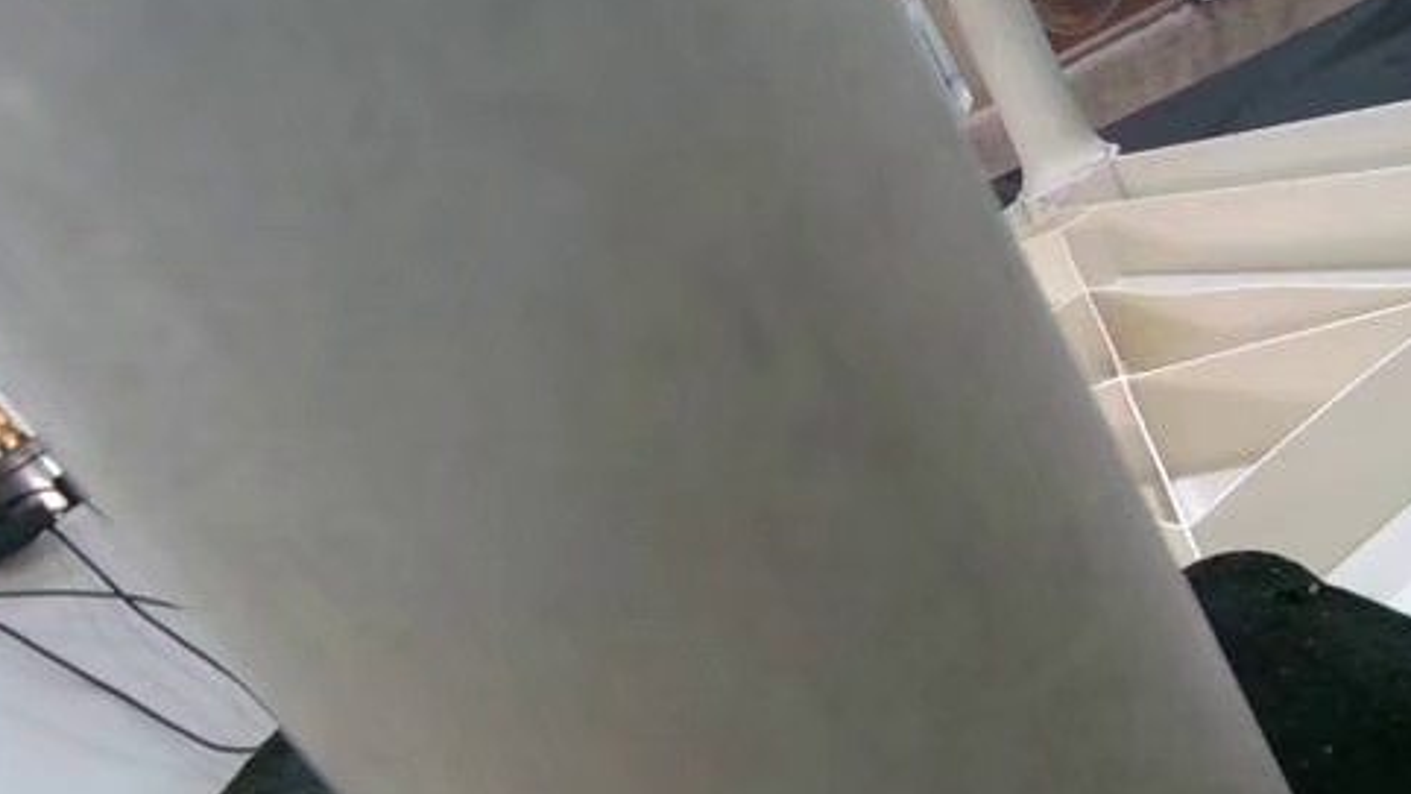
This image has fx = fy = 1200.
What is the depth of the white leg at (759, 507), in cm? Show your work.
Actual size ~ 4.3 cm
Edges: (292, 741), (1067, 354)
Size in the image = sqrt((1067 - 292)**2 + (741 - 354)**2) = 866 px
Depth = focal length * actual size / size in the image = 1200 * 4.3 / 866 = 6.0 cm
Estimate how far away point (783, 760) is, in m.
0.057
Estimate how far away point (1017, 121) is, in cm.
59.7
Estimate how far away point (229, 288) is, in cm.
5.2
